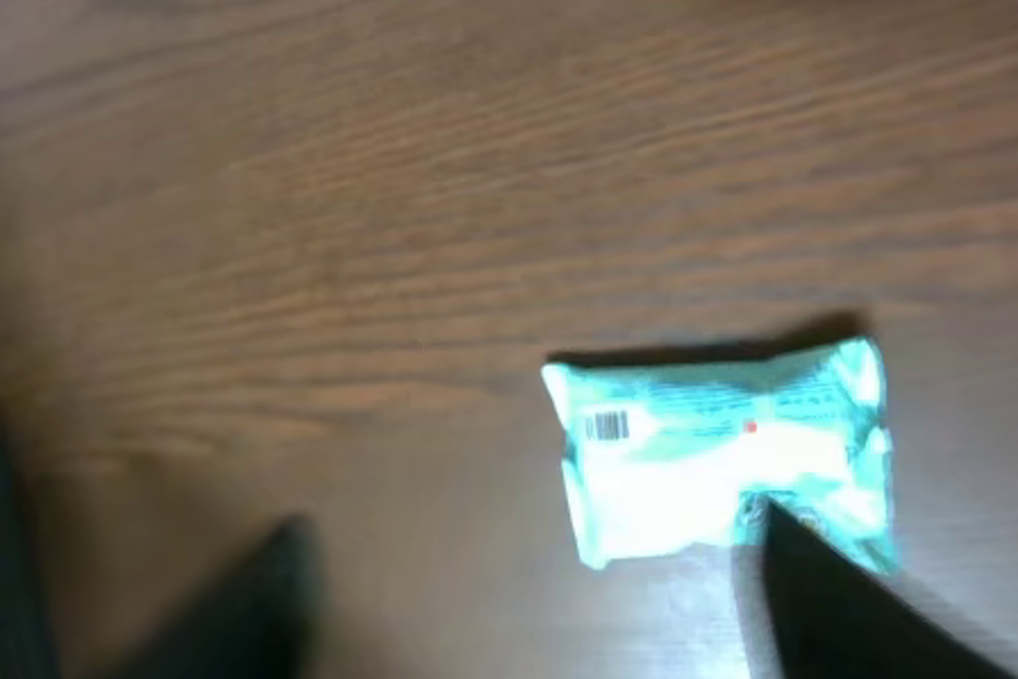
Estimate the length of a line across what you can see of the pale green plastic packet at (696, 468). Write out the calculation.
Real size ≈ 13.0 cm
Endpoints: (563, 480), (889, 453)
Size in pixels = sqrt((889 - 563)^2 + (480 - 453)^2) = 327 px
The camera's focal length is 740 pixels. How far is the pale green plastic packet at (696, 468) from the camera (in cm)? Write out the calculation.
Distance from the camera = focal length * real size / size in pixels = 740 * 13.0 / 327 = 29.4 cm
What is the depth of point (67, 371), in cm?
42.1
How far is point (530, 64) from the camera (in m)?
0.319
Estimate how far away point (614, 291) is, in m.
0.314
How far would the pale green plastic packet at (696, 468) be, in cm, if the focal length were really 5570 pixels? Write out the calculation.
Distance from the camera = focal length * real size / size in pixels = 5570 * 13.0 / 327 = 221.4 cm
